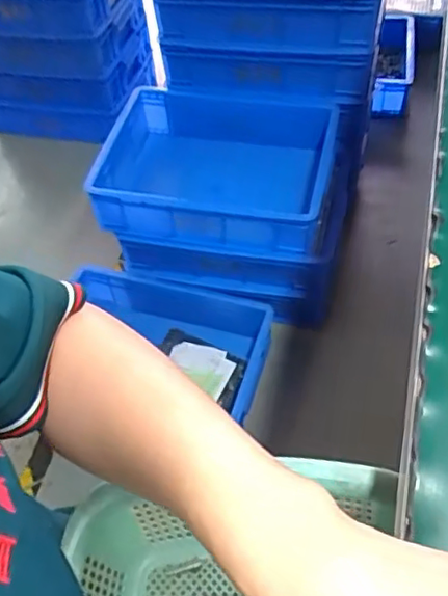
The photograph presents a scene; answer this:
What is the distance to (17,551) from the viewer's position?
22.5 centimetres

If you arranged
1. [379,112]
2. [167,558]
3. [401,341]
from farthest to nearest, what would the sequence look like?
1. [379,112]
2. [401,341]
3. [167,558]

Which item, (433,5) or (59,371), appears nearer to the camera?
(59,371)

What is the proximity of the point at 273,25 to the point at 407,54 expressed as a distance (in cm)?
72.5

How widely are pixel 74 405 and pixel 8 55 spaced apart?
139.8 cm

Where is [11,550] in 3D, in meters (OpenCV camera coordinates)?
(-0.076, 0.091, 0.223)

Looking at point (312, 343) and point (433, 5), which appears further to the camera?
point (433, 5)

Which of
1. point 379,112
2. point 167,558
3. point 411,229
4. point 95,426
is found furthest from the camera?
point 379,112

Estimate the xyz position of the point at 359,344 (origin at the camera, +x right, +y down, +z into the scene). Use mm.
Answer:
(237, 81, 1103)

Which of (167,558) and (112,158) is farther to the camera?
(112,158)

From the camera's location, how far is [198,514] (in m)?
0.251

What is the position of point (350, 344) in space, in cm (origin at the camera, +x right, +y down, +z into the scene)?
(22.3, 8.1, 110.9)

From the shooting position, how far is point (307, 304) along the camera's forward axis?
3.858 ft

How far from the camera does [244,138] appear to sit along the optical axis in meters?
1.258

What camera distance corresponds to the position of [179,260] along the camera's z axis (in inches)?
45.81

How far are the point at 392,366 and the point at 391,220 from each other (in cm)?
43.0

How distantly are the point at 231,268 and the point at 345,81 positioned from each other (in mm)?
398

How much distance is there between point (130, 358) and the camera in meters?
0.323

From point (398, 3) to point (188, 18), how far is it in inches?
35.20

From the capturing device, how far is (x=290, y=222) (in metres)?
1.024

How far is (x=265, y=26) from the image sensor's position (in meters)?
1.085

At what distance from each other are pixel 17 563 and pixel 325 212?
41.35 inches

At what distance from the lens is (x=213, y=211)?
1036 mm
